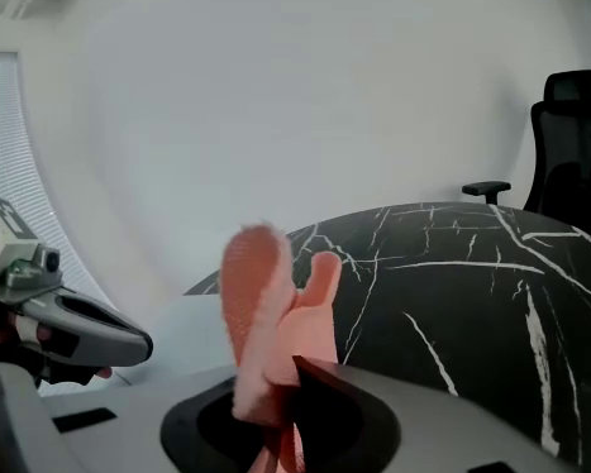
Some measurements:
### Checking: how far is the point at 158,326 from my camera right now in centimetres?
About 18.5 centimeters.

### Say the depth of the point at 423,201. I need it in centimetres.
About 68.1 centimeters.

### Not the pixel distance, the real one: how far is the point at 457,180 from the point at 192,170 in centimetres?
About 106.7 centimeters.

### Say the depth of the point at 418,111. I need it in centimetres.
About 57.4 centimeters.

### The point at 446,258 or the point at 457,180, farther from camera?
The point at 457,180.

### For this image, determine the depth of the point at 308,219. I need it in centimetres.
About 75.7 centimeters.

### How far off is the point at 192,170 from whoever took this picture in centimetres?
About 72.8 centimeters.

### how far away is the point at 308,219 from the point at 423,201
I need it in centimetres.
About 46.5 centimeters.

